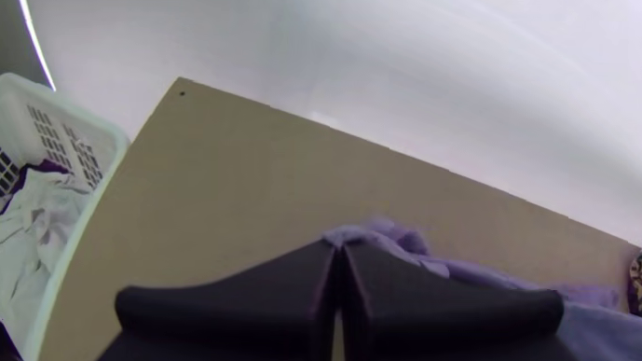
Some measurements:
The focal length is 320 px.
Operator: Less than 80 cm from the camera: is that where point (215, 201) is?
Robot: Yes
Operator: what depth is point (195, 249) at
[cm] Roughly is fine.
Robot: 31
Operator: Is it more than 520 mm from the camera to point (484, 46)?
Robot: No
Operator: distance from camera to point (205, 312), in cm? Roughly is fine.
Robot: 4
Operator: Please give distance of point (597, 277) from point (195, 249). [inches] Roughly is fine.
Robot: 26
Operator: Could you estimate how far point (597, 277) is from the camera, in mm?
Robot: 409
